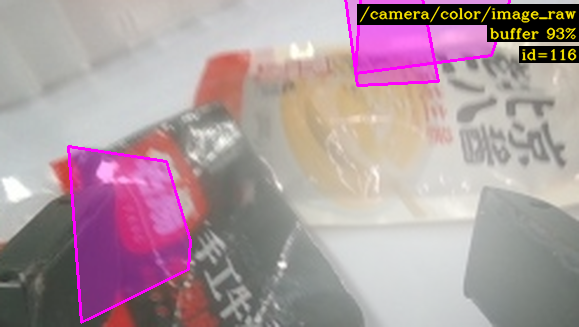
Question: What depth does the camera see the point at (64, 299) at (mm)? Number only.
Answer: 72

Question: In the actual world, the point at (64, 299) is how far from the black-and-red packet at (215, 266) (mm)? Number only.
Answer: 80

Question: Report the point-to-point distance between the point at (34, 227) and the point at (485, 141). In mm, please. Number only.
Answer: 144

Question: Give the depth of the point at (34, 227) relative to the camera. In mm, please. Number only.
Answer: 79

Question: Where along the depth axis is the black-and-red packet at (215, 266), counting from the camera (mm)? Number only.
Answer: 151

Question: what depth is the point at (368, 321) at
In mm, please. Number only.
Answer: 153

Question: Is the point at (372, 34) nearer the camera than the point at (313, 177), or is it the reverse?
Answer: point at (313, 177)

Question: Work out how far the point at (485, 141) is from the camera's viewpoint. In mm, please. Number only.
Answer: 175

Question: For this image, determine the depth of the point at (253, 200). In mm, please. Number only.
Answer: 159

